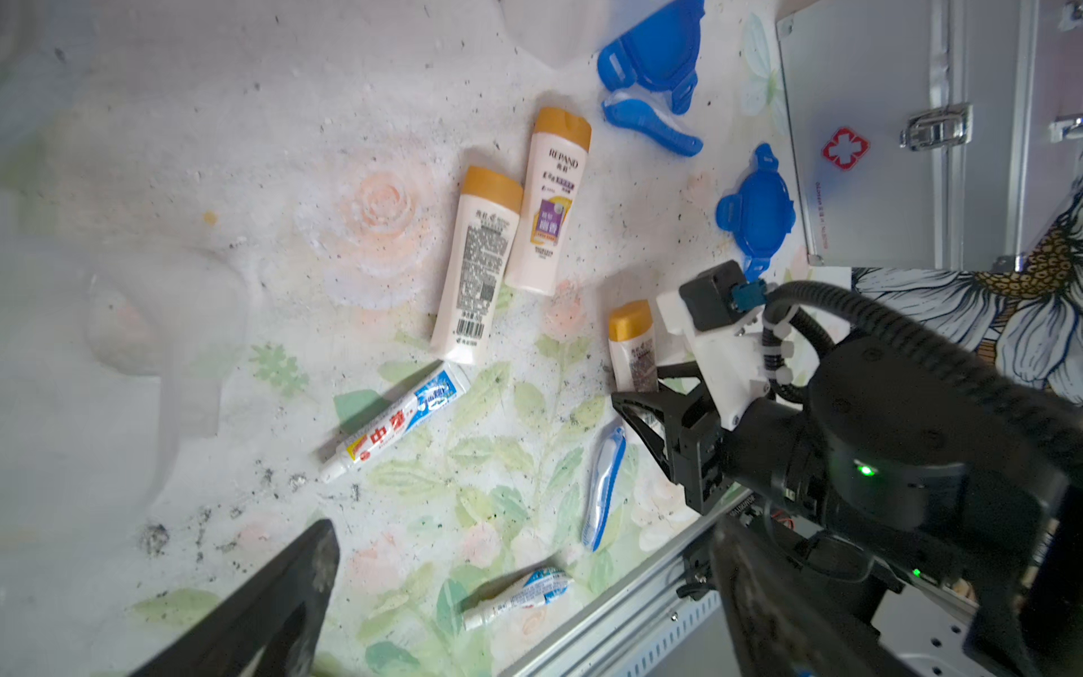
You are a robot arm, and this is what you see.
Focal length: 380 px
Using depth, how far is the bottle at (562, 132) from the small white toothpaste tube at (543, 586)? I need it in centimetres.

The distance is about 34.0 cm.

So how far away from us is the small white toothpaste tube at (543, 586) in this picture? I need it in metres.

Close to 0.326 m.

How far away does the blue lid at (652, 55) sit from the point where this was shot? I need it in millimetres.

303 mm from the camera.

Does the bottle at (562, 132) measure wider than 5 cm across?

No.

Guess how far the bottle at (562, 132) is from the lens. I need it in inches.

Estimated at 10.3 in.

